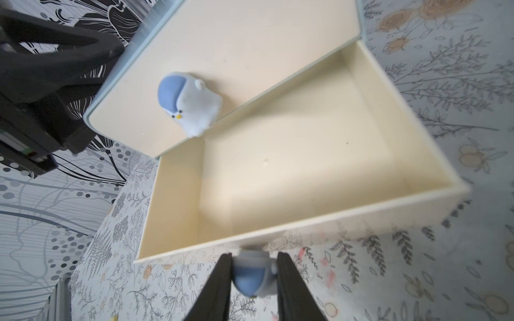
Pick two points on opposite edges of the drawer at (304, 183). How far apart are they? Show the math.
True size: about 12.8 cm
Opposite edges: (186, 251), (417, 119)
Apparent size = sqrt((417 - 186)^2 + (251 - 119)^2) = 266 px
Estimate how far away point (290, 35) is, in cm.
8.1
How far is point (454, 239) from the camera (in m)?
0.114
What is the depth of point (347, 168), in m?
0.110
